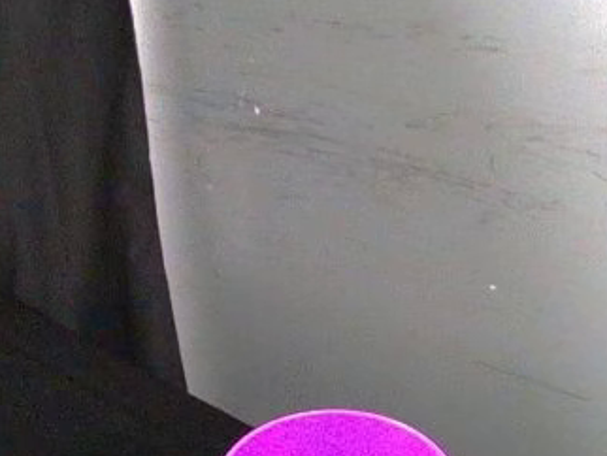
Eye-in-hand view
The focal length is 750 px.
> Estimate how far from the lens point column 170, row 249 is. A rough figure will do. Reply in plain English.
Looks like 1077 millimetres.
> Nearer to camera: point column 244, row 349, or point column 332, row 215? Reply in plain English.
Point column 332, row 215 is closer.
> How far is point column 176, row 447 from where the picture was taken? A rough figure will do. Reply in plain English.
I'd say 568 millimetres.
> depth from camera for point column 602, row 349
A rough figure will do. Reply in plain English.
Point column 602, row 349 sits about 704 millimetres away.
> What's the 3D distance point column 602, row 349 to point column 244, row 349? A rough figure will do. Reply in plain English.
About 497 millimetres.
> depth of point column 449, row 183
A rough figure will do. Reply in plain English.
Somewhere near 760 millimetres.
